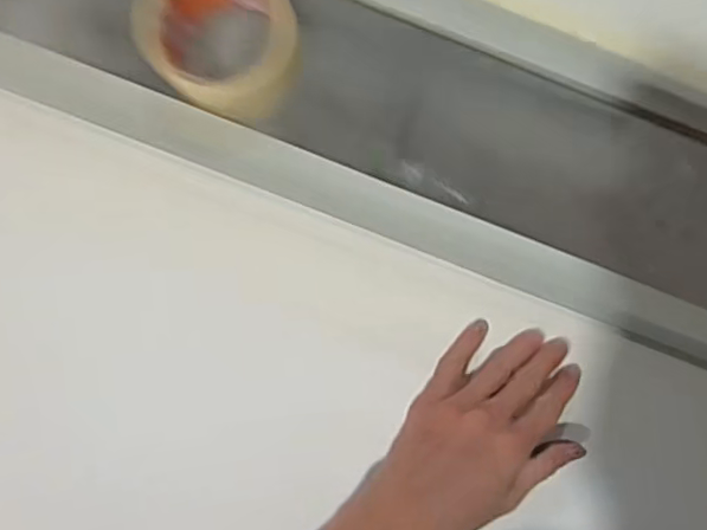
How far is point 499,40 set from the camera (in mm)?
530

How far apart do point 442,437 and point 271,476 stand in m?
0.197

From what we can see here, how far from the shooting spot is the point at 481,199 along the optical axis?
137.9cm

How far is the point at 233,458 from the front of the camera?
0.553 metres

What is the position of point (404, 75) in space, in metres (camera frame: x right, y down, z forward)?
(0.110, -0.347, 1.308)

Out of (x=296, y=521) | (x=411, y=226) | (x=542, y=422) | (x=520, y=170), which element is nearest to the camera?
(x=542, y=422)

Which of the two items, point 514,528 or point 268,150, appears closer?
point 514,528

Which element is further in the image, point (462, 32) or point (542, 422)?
point (462, 32)

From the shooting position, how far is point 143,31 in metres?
0.498

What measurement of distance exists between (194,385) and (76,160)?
178 mm

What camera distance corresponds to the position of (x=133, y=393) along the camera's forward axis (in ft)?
1.836

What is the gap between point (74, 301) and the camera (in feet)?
1.804

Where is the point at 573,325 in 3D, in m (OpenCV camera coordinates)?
(0.154, 0.042, 0.450)

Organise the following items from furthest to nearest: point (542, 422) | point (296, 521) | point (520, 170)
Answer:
point (520, 170)
point (296, 521)
point (542, 422)

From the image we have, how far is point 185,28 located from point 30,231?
17.6cm

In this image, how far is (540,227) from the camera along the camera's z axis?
4.490ft

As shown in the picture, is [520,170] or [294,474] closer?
[294,474]

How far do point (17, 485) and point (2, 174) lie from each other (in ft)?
0.702

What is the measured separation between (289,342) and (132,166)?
0.540ft

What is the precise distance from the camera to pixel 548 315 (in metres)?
0.456

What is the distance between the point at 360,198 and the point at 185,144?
0.129 m

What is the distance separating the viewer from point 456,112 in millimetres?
1321

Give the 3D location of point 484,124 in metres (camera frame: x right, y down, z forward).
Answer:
(0.264, -0.268, 1.319)
